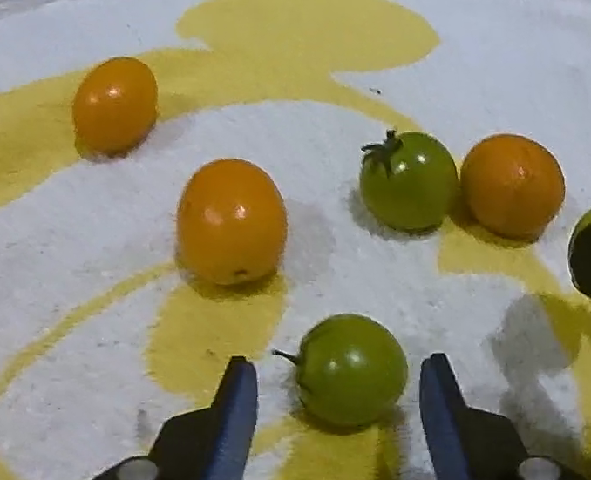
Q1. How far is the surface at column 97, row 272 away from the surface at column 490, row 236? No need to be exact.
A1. roughly 14 cm

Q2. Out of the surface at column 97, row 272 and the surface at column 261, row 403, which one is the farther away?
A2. the surface at column 97, row 272

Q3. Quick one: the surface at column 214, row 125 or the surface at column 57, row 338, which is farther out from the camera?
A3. the surface at column 214, row 125

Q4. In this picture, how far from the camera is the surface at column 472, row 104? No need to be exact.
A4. roughly 25 cm

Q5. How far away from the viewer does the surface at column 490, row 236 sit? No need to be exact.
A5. roughly 19 cm

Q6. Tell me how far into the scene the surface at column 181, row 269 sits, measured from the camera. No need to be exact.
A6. roughly 18 cm

